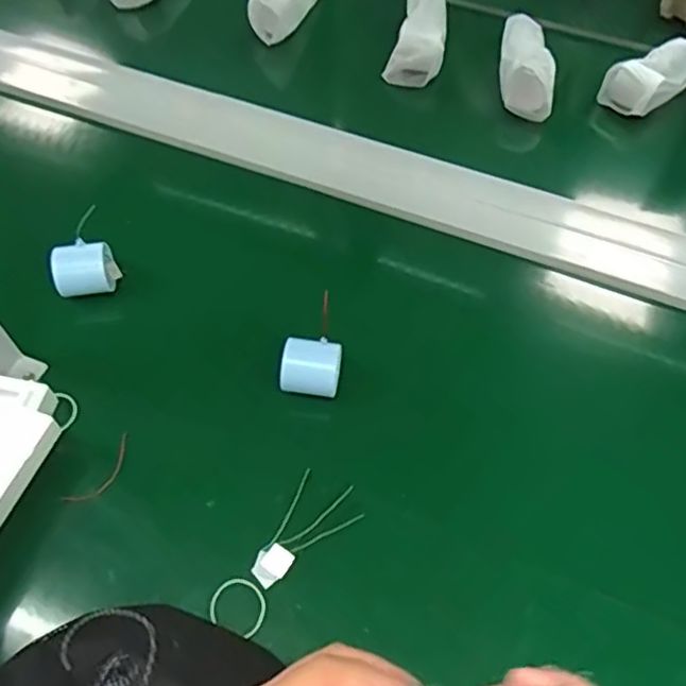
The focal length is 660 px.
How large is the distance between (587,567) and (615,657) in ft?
0.261

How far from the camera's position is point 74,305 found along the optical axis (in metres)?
0.790

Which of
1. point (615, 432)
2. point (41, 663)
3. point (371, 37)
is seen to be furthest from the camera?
point (371, 37)

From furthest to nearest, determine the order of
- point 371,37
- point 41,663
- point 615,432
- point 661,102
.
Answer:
point 371,37 > point 661,102 > point 615,432 > point 41,663

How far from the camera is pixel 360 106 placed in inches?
55.27

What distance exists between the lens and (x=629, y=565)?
0.631 metres

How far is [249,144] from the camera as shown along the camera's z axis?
1124 millimetres

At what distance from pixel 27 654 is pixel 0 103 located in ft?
3.238

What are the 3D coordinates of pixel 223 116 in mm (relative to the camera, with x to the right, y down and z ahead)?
(-193, -367, 1073)

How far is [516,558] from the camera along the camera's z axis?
0.650 meters

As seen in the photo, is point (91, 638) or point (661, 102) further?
point (661, 102)

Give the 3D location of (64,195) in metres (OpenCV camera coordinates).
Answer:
(-0.569, -0.300, 1.354)

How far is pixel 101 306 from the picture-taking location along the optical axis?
808 millimetres

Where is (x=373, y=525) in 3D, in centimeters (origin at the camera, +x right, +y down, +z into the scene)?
(2.9, 17.5, 63.9)

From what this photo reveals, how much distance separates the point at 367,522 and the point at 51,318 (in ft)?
1.461

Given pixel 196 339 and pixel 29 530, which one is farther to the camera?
pixel 196 339

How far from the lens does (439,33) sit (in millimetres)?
964

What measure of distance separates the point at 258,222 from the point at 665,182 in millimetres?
778

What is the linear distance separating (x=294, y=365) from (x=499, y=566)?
0.280 metres

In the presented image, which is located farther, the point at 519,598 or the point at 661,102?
the point at 661,102

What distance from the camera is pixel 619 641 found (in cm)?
60.6

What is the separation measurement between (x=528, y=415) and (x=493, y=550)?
0.139m

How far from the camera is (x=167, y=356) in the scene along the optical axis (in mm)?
767
